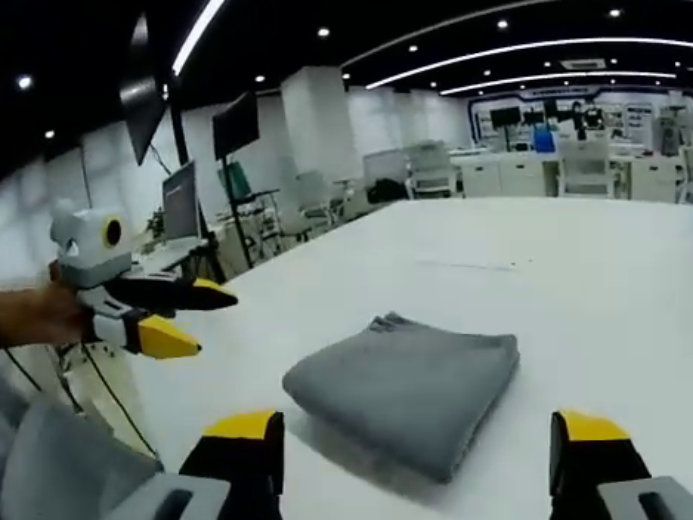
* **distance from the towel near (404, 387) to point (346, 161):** 4.7 m.
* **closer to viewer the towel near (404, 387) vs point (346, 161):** The towel near (404, 387).
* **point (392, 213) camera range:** 1.1 m.
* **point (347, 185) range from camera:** 4.0 m.
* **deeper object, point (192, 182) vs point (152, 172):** Point (152, 172).
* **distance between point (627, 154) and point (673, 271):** 2.4 m.
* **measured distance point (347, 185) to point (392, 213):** 3.0 m.
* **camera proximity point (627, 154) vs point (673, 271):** Point (673, 271).
